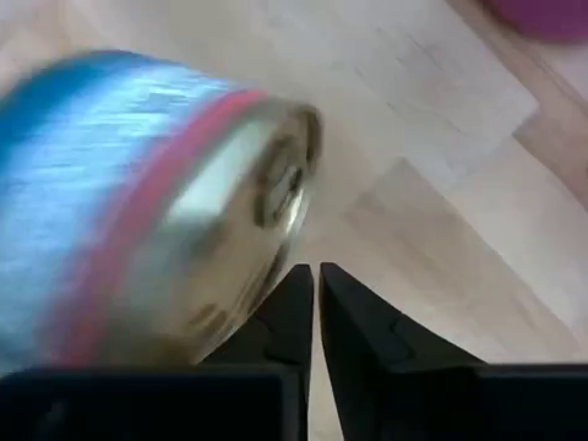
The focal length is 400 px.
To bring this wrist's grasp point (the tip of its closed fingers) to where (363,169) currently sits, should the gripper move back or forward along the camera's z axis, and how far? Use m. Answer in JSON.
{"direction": "forward", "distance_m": 0.025}

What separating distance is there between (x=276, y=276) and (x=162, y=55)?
83 millimetres

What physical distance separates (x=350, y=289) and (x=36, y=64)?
127 millimetres

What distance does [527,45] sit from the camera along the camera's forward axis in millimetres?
130

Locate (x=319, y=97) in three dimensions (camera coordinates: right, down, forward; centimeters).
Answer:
(0.8, -4.1, 13.2)

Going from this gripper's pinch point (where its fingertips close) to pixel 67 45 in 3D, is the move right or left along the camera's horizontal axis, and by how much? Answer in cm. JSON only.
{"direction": "left", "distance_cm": 8.3}

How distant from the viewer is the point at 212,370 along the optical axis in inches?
1.44

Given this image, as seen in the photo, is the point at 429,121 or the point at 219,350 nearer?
the point at 219,350

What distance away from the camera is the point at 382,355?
0.06 meters

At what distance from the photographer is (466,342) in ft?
0.47

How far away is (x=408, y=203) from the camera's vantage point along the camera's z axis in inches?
5.37

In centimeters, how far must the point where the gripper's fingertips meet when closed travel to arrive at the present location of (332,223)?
3.3

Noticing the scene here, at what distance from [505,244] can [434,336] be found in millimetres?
87

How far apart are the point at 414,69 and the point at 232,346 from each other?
0.358 ft

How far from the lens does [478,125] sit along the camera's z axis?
0.13m

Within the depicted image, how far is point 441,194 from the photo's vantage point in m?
0.14

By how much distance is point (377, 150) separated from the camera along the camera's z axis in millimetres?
134

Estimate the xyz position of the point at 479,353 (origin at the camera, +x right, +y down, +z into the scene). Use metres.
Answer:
(0.066, 0.047, 0.143)

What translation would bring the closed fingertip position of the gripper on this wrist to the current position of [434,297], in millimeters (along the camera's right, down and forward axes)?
(41, 9, 31)

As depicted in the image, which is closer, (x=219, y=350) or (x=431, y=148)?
(x=219, y=350)

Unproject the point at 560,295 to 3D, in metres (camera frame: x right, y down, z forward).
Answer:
(0.093, 0.026, 0.141)

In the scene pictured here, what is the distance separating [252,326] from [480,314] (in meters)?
0.10

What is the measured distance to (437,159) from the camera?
0.442ft

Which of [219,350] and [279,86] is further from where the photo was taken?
[279,86]

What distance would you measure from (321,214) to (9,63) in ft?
0.39
